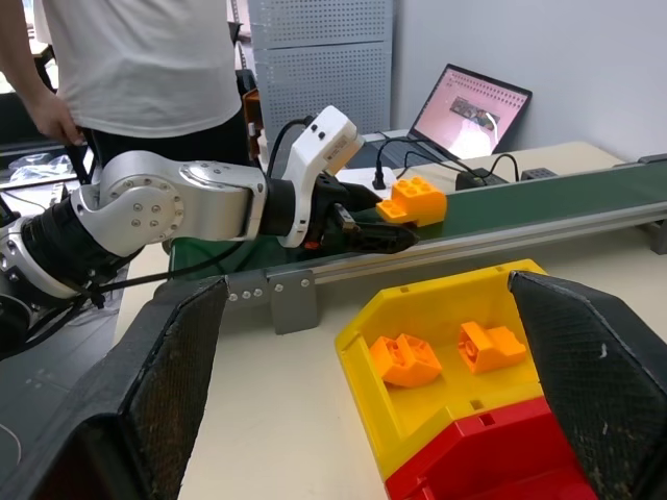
- Which is the more faraway one, the white shirt at pixel (147, 63) or the spot at (181, 418)?
1: the white shirt at pixel (147, 63)
2: the spot at (181, 418)
- 1: the white shirt at pixel (147, 63)
- depth from camera for the spot at (487, 304)
1: 0.35 metres
2: 0.71 metres
- 1: 0.35 metres
- Judging by depth only, is the spot at (294, 193) nearer to the viewer than the spot at (346, 55)?
1: Yes
2: No
- 1: Yes
- What depth would a depth sensor at the camera report for the spot at (206, 209)?
1: 0.14 metres
2: 0.29 metres
3: 0.20 metres
4: 0.42 metres
- 2: 0.29 metres
- please estimate depth for the spot at (507, 335)
1: 0.66 metres
2: 0.35 metres
3: 1.25 metres
4: 2.35 metres
- 2: 0.35 metres
- What is the distance between the camera and the spot at (317, 211)?
1: 0.16 metres
2: 0.08 metres
3: 0.04 metres
4: 0.33 metres
- 4: 0.33 metres
- Based on this photo, what's the distance between the white shirt at pixel (147, 63) and the spot at (294, 193)?
1: 0.39 metres
2: 0.66 metres
3: 1.87 metres
4: 1.11 metres
- 2: 0.66 metres
